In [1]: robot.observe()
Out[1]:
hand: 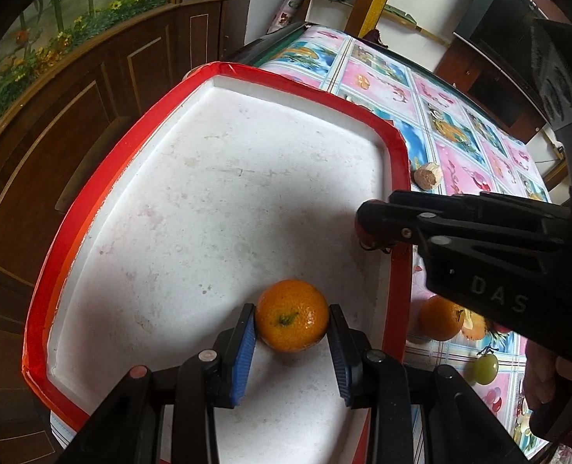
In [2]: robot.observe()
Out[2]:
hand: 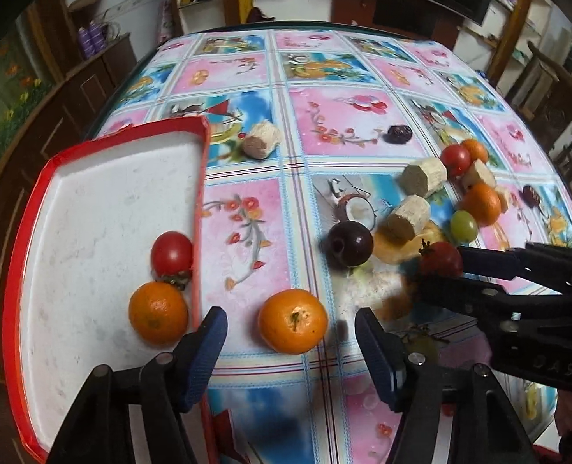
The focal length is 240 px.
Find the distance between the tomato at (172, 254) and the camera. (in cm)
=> 12.0 cm
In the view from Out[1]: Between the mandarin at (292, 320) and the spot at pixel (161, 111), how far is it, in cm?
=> 17.2 cm
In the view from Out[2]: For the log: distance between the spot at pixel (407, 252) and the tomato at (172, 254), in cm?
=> 14.9 cm
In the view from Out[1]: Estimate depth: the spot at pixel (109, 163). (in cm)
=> 11.8 cm
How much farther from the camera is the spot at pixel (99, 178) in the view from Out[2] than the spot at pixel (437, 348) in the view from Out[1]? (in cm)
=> 3.8 cm
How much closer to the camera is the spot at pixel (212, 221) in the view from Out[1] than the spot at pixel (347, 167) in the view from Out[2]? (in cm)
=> 4.2 cm
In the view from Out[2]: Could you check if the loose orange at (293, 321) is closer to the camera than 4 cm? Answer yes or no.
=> no
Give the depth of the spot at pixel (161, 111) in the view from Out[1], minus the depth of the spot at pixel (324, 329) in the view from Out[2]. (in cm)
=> 3.9 cm
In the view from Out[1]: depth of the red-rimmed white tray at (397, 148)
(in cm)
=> 19.7 cm
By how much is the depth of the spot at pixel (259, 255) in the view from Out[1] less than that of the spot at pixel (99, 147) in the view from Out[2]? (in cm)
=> 3.1 cm
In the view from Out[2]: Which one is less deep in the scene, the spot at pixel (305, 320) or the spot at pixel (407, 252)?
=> the spot at pixel (305, 320)
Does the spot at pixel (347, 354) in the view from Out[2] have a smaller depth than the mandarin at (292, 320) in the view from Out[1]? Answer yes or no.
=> no
